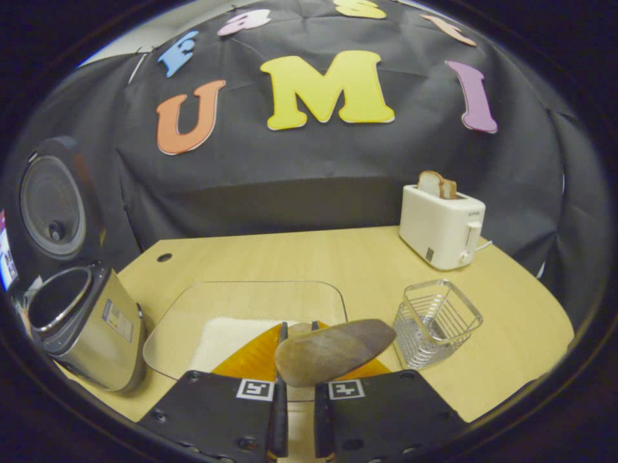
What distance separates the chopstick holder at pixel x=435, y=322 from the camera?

about 25.6 cm

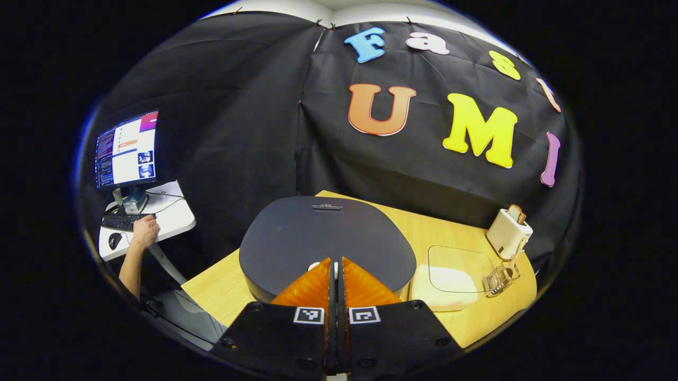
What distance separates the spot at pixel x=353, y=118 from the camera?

about 63.2 cm

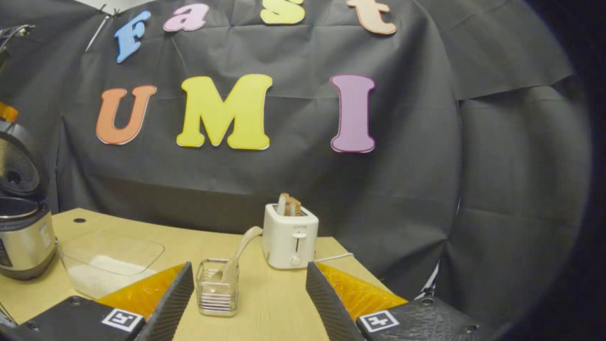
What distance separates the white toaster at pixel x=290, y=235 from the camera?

about 54.7 cm

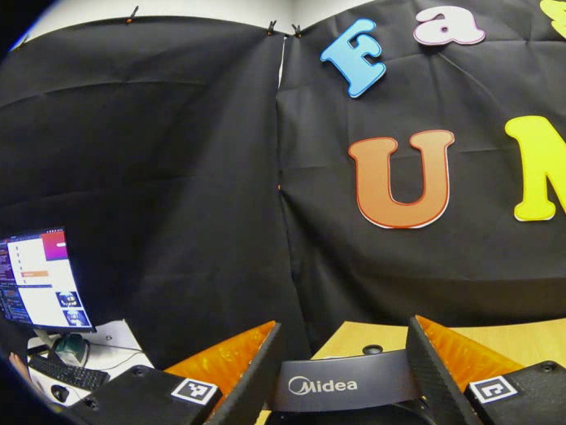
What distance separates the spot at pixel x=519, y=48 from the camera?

about 29.2 cm

